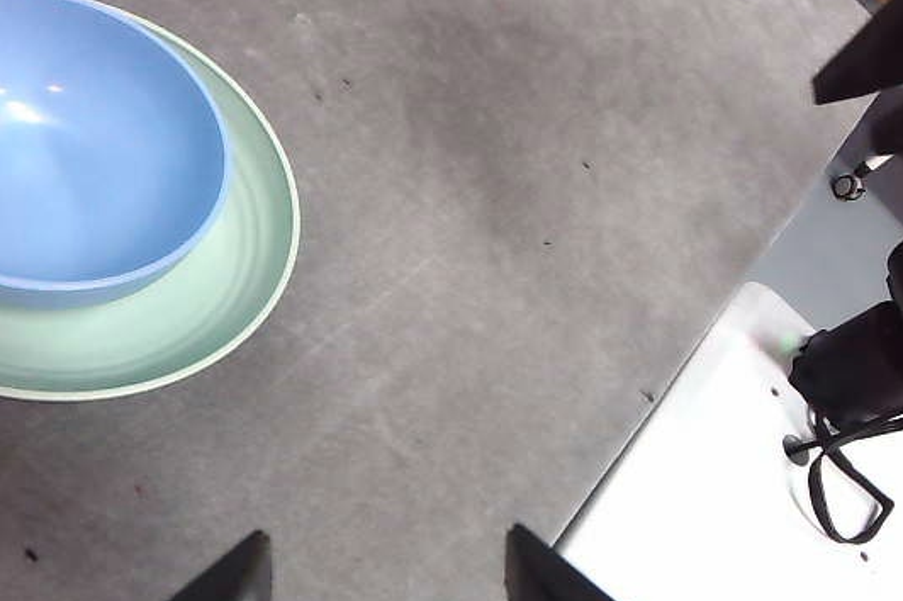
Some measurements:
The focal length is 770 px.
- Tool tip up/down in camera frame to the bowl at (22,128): up
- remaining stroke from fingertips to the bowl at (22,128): 244mm
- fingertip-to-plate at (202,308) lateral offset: left by 82mm
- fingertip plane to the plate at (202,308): 214mm
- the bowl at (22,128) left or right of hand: left
